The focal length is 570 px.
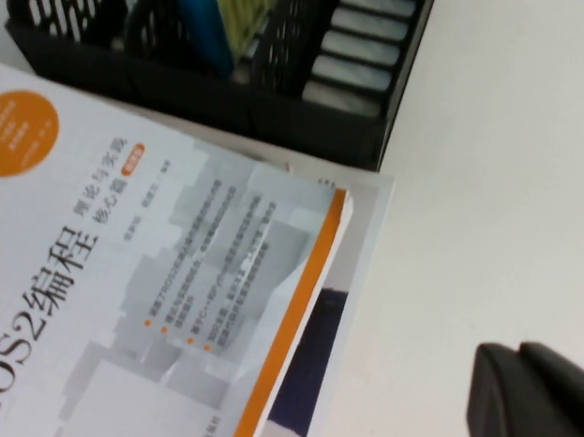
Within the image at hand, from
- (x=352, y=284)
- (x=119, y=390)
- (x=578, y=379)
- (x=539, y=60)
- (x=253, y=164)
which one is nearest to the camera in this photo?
(x=578, y=379)

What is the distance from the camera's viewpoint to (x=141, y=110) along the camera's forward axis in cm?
40.3

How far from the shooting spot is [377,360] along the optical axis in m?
0.366

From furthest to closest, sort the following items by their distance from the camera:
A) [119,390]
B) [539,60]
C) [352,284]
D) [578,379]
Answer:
[539,60] → [352,284] → [119,390] → [578,379]

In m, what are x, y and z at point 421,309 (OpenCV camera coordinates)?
(0.086, 0.061, 0.379)

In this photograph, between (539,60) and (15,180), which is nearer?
(15,180)

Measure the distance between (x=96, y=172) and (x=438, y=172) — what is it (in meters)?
0.242

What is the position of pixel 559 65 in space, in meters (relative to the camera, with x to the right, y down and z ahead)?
(0.207, -0.119, 0.449)

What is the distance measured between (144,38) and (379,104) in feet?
0.576

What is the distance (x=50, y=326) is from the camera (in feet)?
0.875

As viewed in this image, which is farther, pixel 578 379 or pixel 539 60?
pixel 539 60

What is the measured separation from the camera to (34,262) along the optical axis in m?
0.279

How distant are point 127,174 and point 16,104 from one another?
0.077 metres

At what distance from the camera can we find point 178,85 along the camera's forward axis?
361mm

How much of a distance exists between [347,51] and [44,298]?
30.5cm

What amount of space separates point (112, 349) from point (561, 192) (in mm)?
320

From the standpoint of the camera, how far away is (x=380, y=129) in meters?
0.331

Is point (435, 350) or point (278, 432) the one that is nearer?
point (278, 432)

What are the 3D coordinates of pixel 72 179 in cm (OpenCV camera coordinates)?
(-11.3, -2.0, 29.4)

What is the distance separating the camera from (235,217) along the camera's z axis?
0.284 m

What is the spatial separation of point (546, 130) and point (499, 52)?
0.075 m

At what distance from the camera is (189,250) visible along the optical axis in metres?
0.278

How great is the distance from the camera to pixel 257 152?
1.262 feet
